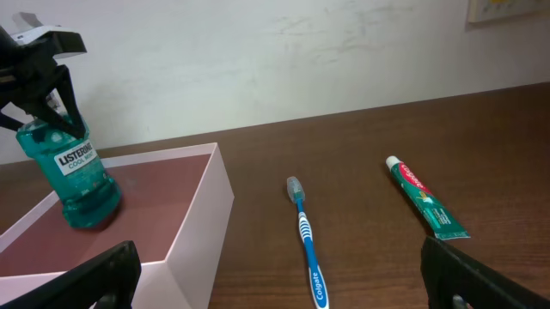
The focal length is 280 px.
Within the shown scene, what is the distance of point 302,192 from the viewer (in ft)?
1.203

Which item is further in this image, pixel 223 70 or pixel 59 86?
pixel 223 70

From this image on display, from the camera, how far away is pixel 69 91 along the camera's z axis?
0.311 meters

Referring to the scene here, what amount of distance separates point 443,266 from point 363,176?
1.076 ft

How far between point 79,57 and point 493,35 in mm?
816

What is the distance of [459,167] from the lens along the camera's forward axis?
1.241 ft

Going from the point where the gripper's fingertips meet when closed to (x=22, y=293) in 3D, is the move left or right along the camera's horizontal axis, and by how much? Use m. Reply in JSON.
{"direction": "left", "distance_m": 0.198}

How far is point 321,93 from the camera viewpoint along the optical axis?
591 millimetres

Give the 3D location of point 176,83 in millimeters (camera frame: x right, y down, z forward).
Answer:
(-205, -149, 593)

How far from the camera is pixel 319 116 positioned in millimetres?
616

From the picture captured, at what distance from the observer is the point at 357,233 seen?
1.020ft

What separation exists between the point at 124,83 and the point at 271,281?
0.532 m

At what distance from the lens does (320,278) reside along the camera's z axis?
0.258 metres

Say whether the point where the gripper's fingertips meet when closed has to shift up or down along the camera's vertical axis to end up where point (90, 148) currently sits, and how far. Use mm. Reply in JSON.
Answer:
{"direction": "up", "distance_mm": 41}

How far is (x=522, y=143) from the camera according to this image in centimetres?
39.9

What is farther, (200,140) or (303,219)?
(200,140)

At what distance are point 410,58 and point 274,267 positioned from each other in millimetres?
480

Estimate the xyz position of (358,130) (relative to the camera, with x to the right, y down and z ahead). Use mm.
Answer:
(162, -42, 522)

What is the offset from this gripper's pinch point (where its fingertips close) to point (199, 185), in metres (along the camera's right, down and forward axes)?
(-0.074, -0.002, 0.191)

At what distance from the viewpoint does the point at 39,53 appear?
0.270 m

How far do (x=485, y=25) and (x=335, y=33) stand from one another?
0.272 m

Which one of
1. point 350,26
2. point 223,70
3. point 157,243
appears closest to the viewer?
point 157,243

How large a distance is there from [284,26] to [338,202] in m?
0.352

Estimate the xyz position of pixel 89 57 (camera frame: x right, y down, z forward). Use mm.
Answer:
(-380, -199, 574)

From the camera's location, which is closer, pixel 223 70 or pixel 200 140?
pixel 223 70

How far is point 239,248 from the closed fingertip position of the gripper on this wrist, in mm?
244

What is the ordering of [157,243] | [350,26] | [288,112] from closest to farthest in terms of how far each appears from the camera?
[157,243] → [350,26] → [288,112]
